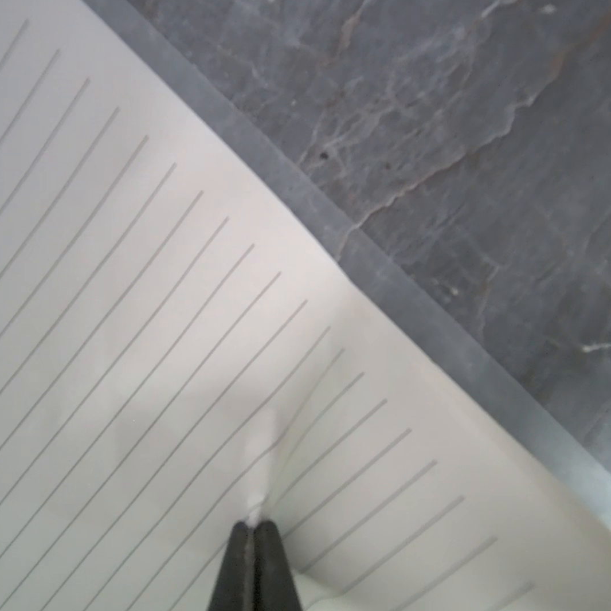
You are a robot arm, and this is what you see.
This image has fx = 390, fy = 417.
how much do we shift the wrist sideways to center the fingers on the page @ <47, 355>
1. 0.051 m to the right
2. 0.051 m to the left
2. 0.051 m to the left
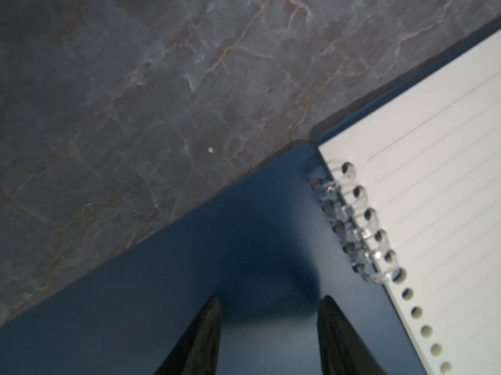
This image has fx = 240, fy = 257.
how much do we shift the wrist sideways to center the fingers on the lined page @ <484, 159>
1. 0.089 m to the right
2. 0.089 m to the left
1. 0.089 m to the right
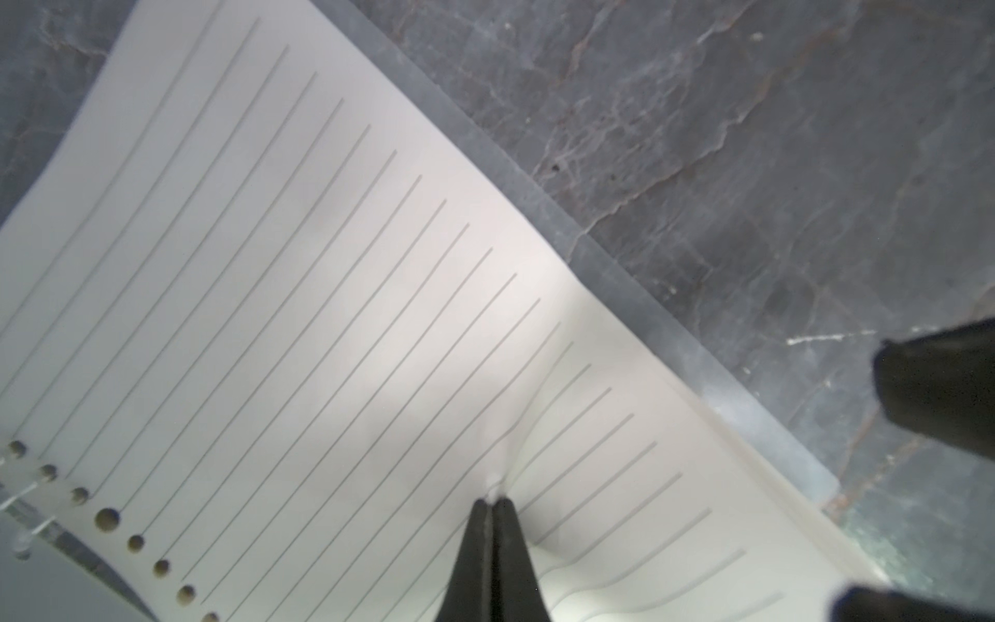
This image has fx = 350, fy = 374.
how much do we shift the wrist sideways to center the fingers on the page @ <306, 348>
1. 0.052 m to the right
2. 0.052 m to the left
2. 0.052 m to the left
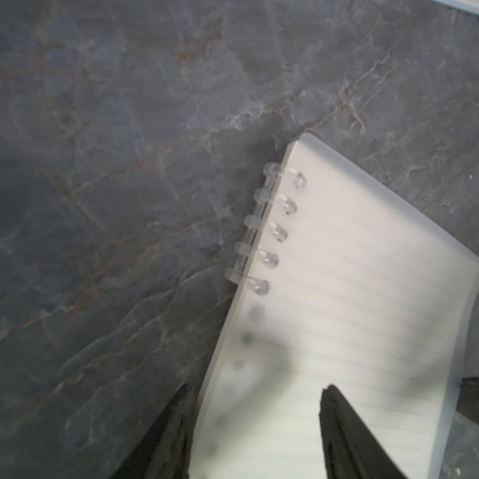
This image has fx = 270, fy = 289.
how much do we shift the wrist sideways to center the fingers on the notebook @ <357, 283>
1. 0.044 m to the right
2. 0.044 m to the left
1. 0.044 m to the right
